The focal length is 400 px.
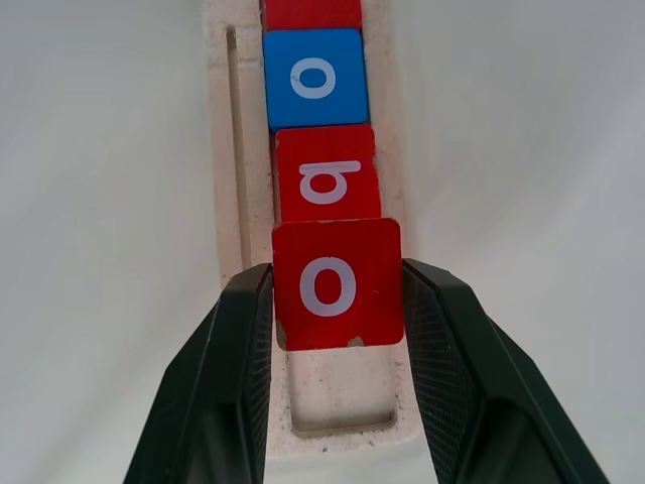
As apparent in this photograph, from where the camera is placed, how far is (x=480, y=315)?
6.9cm

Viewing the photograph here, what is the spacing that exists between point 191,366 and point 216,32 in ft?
0.366

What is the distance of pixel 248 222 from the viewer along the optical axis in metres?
0.126

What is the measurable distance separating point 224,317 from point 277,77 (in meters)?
0.079

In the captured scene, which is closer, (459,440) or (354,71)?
(459,440)

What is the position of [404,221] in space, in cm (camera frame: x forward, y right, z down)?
(12.8, 2.8, -0.7)

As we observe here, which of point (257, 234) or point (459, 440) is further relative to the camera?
point (257, 234)

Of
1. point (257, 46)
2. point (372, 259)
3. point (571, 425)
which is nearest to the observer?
point (571, 425)

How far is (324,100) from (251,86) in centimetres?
2.7

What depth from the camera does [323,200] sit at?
11.4 cm

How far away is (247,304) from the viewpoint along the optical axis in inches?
2.92

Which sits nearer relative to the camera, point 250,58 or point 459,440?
point 459,440

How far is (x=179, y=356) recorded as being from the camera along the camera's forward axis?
66mm

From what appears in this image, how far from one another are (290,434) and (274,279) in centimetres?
5.3

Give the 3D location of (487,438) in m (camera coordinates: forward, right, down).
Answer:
(0.060, 0.026, 0.030)

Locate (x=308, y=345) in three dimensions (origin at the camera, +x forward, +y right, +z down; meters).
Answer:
(0.095, -0.002, 0.025)

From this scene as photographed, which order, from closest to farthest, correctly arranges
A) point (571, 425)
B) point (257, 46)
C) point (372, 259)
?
1. point (571, 425)
2. point (372, 259)
3. point (257, 46)

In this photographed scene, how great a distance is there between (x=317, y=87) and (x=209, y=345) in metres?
0.085

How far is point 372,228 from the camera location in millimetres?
96

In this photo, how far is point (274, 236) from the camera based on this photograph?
3.83 inches

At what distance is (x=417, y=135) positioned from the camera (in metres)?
0.135

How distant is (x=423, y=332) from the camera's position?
0.082 metres

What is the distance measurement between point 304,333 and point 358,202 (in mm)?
41
